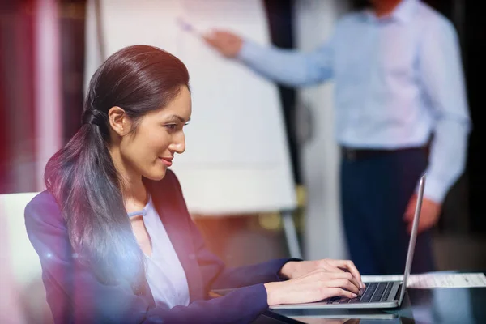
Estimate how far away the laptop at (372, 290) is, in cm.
200.8
